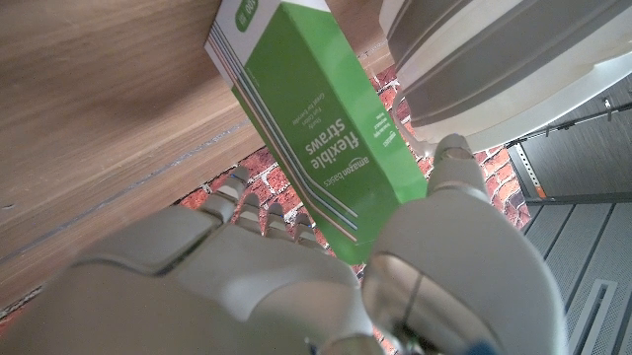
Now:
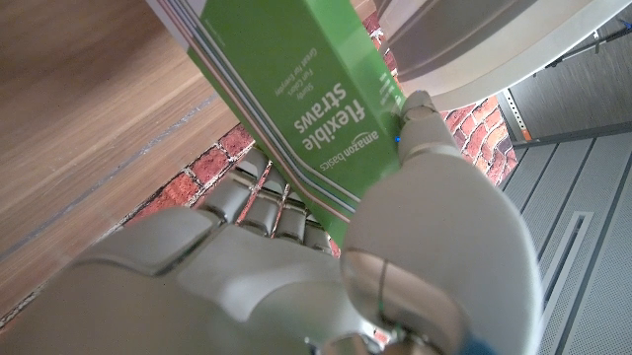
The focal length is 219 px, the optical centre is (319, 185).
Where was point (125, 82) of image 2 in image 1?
[179, 103]
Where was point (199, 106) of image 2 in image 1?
[230, 129]
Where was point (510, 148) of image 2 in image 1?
[522, 203]
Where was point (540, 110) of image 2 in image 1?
[555, 170]
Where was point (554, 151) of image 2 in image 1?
[571, 212]
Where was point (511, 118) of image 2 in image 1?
[524, 174]
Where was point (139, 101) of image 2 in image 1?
[185, 119]
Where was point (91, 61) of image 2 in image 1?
[160, 84]
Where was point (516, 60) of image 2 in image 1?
[517, 118]
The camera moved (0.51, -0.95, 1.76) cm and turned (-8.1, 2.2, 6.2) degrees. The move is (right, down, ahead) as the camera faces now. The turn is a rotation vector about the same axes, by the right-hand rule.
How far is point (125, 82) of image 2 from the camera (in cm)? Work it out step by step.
Same point in image 1: (179, 103)
Lens distortion: small, but non-square pixels can throw off triangulation
Depth by eye ≈ 17.6 cm
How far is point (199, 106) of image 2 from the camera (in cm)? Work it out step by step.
Same point in image 1: (230, 129)
Lens distortion: small
Without the rotation = (230, 129) rotated by (8.1, -2.2, -6.2) degrees = (208, 105)
Disparity in x = 208 - 199 = 9 px, too small to triangulate
Depth by eye ≈ 31.5 cm
